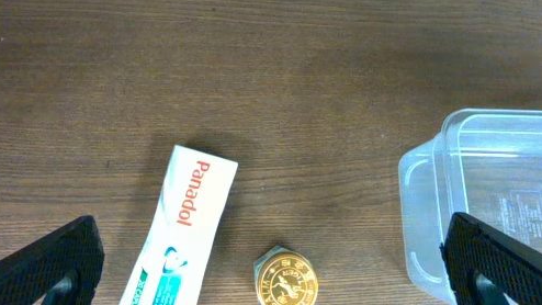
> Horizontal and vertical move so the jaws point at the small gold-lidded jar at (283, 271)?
The offset is 0.5 centimetres right and 12.4 centimetres down.
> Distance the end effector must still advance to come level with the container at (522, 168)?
Something like 19.5 centimetres.
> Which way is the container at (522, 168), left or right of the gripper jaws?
Right, I think.
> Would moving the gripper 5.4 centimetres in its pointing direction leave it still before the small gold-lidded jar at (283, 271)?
Yes
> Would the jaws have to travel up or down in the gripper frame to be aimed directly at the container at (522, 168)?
For pointing at the container at (522, 168), the required vertical shift in gripper coordinates is down.
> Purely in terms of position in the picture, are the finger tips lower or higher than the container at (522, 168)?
The finger tips are lower in the picture.
